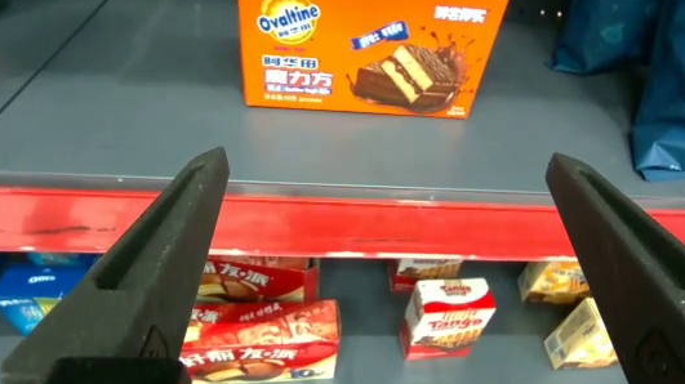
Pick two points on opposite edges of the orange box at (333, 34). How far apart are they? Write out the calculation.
True span ≈ 17.4 cm
Endpoints: (240, 26), (490, 49)
Span in the image = √((490 − 240)² + (49 − 26)²) = 251 px
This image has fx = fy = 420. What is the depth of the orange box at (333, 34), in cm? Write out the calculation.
Depth = focal length × true span ÷ span in the image = 420 × 17.4 ÷ 251 = 29.1 cm
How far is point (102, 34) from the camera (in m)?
0.39
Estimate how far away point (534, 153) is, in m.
0.32
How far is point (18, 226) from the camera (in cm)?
25.4
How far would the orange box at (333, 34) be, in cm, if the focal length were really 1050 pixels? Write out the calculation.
Depth = focal length × true span ÷ span in the image = 1050 × 17.4 ÷ 251 = 72.8 cm
